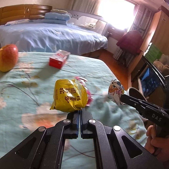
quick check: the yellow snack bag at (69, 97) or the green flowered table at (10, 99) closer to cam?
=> The yellow snack bag
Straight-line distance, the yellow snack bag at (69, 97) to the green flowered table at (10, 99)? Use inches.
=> Around 5.9 inches
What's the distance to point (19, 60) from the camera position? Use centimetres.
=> Around 20.9 centimetres
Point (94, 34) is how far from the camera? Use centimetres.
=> Around 103.7 centimetres
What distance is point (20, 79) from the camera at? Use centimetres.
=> Around 16.8 centimetres
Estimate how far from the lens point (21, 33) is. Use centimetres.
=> Around 27.2 centimetres
